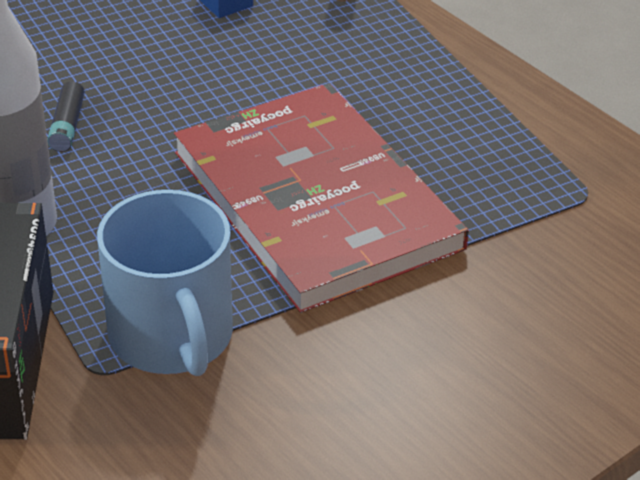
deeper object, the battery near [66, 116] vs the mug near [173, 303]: battery
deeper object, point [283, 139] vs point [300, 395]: point [283, 139]
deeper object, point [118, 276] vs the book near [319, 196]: book near [319, 196]
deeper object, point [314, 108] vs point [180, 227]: point [314, 108]
